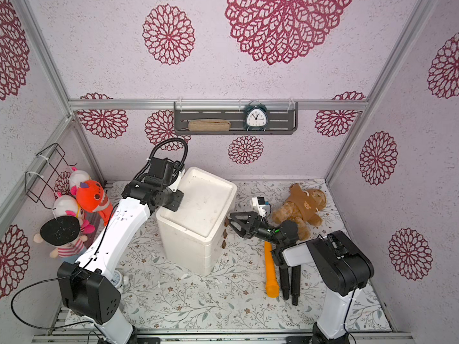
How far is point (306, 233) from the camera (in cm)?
94.1
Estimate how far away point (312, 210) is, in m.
1.049
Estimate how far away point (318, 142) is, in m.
1.118
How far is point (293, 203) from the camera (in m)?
1.032
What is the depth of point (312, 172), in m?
1.260
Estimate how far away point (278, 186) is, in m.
1.226
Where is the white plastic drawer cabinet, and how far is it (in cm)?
(193, 236), 73.4 cm
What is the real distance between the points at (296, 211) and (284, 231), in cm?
33.6
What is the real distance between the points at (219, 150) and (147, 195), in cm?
67.8
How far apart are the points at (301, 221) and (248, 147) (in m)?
0.423
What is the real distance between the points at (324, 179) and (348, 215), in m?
0.237
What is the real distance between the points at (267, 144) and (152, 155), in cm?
68.5
